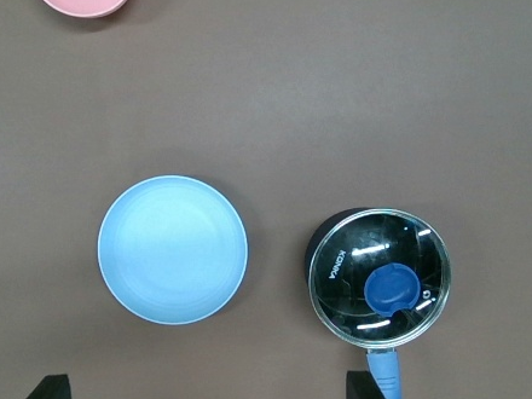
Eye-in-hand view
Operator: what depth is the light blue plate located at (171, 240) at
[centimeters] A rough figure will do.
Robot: 64 centimeters
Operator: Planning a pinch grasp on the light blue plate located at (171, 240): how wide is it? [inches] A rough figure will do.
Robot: 8 inches
